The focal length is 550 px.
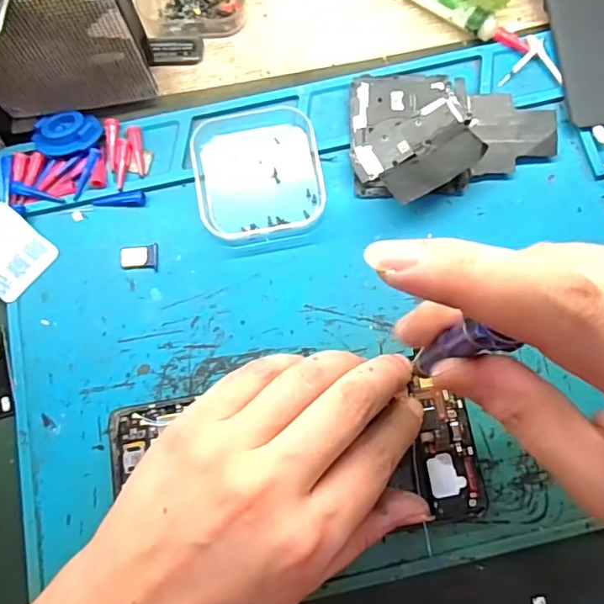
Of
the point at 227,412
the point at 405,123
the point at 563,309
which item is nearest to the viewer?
the point at 563,309

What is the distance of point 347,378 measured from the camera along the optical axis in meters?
0.22

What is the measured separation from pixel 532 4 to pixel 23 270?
1.038 feet

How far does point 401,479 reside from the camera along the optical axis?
25.2 centimetres

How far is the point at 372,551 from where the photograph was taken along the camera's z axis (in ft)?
0.84

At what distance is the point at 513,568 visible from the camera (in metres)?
0.25

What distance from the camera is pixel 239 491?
19.1cm

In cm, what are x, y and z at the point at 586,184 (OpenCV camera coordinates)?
(14.8, -6.2, 28.1)

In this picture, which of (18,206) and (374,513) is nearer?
(374,513)

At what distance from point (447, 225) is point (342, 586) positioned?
0.18 m

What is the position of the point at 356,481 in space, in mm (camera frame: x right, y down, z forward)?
(20, 65, 205)

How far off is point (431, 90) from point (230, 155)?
111mm

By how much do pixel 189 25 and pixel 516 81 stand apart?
18.4 cm

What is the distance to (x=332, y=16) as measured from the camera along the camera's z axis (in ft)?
1.03

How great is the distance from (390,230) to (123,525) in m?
0.18

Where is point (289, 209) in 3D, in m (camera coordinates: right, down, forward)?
(-0.006, -0.049, 0.284)

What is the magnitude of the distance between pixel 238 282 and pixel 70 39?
0.14 m

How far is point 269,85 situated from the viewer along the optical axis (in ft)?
0.99

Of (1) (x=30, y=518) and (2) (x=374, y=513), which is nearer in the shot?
(2) (x=374, y=513)

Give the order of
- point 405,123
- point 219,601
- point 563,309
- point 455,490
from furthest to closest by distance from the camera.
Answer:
point 405,123
point 455,490
point 219,601
point 563,309

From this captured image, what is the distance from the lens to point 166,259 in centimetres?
28.4

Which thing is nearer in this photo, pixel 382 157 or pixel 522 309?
pixel 522 309

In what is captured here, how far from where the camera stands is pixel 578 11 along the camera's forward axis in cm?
28.8
